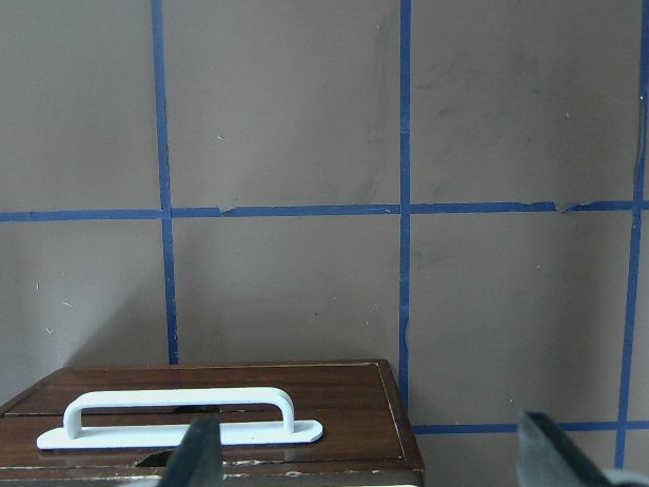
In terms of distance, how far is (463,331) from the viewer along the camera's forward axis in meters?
0.51

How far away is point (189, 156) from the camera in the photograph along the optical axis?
496 mm

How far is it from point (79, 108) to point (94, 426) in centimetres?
30.5

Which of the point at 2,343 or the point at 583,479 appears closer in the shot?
the point at 583,479

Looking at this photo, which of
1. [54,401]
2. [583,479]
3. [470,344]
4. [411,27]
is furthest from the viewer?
[470,344]

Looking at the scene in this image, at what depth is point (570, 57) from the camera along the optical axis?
0.48 meters

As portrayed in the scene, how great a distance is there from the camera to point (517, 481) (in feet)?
1.75

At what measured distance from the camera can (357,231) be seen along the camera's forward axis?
50.3cm

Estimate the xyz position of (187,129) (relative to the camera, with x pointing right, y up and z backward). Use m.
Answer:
(-0.138, 0.115, -0.493)

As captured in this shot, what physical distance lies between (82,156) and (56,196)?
1.97 inches

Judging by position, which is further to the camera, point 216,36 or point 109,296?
point 109,296

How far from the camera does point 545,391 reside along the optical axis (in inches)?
20.49

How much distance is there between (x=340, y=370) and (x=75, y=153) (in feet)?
1.14

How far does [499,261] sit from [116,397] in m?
0.38

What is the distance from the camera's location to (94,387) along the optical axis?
0.46 metres

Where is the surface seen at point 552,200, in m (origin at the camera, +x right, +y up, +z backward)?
(0.234, 0.044, -0.496)

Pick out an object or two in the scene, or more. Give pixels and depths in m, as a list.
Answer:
- handle (180, 397): 0.358 m

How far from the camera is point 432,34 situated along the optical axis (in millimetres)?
477
